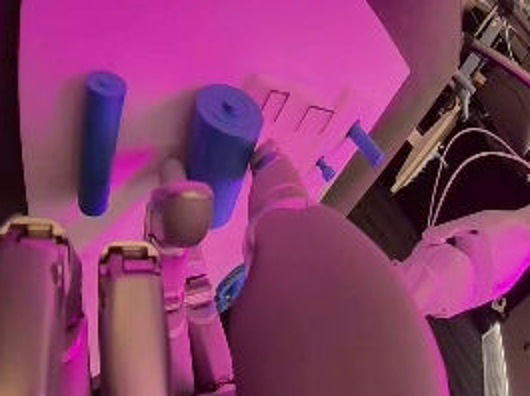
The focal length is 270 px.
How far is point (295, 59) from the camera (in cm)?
14.9
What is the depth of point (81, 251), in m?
0.141
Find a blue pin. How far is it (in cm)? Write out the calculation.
Position in the image: (101, 141)
Opposite edges: (95, 217), (106, 73)
Size in pixels = √((106 - 95)² + (217 - 73)²) = 144 px
Actual size ≈ 5.0 cm
Distance from the camera = focal length × actual size / size in pixels = 270 × 5.0 / 144 = 9.4 cm
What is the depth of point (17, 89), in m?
0.070
